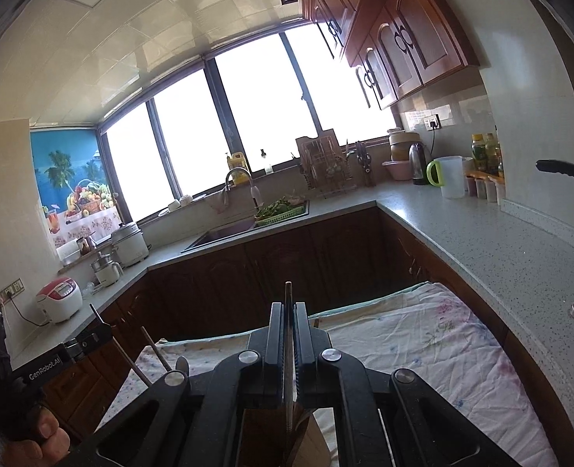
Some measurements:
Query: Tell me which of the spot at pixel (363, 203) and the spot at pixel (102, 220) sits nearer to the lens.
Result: The spot at pixel (363, 203)
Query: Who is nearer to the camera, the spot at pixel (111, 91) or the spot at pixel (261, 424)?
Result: The spot at pixel (261, 424)
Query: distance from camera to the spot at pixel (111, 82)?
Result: 1.29 metres
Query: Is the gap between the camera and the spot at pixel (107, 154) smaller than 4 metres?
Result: Yes
